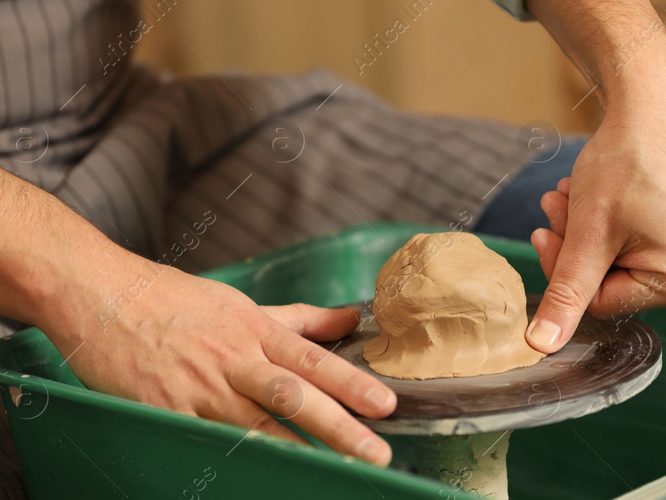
**For my lab report, what is the width of the lump of clay located at [449, 312]?
A) 20 cm
B) 6 cm
C) 11 cm**
C

**distance from camera to the potter's wheel located at [524, 388]?
A) 92 cm
B) 184 cm
C) 368 cm
D) 733 cm**
A

